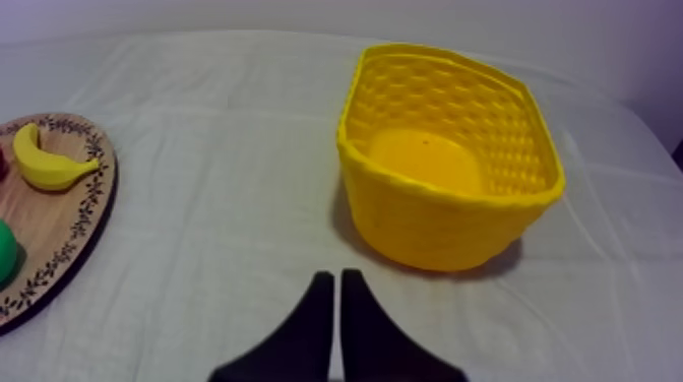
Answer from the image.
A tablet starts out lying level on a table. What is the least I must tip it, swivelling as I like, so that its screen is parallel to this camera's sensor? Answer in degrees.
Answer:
44 degrees.
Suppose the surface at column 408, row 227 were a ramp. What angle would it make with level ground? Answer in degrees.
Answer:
83 degrees.
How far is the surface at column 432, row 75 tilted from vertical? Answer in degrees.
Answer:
5 degrees.
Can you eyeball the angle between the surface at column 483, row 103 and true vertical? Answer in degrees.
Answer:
9 degrees.
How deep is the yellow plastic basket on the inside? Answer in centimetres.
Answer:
10.0 cm.
